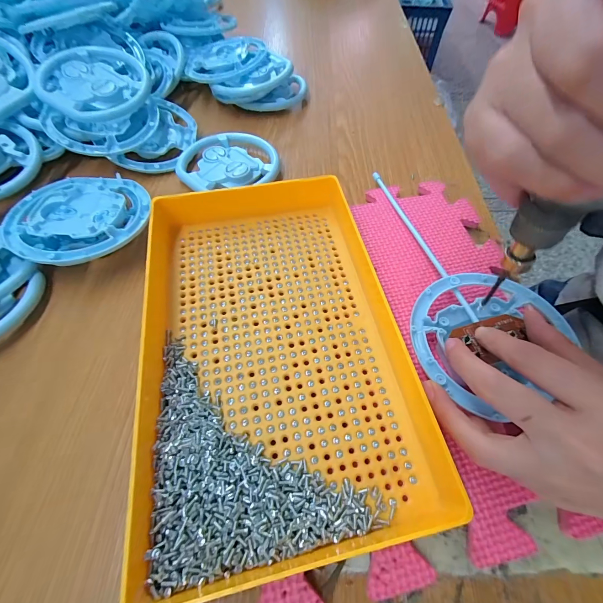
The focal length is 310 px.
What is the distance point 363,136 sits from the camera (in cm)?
37.5

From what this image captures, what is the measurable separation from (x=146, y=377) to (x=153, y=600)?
0.10 meters

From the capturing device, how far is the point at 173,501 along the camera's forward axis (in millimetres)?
149

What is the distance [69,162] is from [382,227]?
334 millimetres

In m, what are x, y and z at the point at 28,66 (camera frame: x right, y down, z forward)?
(-0.276, -0.238, 0.332)

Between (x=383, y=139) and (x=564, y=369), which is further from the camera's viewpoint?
(x=383, y=139)

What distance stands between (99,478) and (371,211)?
28.4 centimetres

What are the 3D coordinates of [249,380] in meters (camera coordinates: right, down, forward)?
(-0.031, 0.050, 0.191)

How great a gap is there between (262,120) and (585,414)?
420 mm

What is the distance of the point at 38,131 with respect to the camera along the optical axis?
325 millimetres

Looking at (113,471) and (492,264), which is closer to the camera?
(113,471)

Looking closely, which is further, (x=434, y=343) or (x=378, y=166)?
(x=378, y=166)

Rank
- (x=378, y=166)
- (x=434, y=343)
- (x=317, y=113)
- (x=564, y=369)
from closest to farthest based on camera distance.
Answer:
1. (x=564, y=369)
2. (x=434, y=343)
3. (x=378, y=166)
4. (x=317, y=113)

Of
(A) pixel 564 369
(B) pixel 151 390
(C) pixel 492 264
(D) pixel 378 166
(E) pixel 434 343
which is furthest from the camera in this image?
(D) pixel 378 166

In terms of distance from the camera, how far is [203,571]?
0.14 m

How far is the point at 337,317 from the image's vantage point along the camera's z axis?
0.702 feet

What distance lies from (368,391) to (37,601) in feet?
0.65

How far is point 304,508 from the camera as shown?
5.89 inches

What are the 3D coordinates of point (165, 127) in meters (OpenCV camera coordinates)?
(-0.151, -0.195, 0.356)

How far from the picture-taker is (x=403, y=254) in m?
0.26

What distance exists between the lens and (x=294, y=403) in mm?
183

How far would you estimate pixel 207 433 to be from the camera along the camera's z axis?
0.17m

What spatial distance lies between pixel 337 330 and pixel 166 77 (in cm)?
38.8
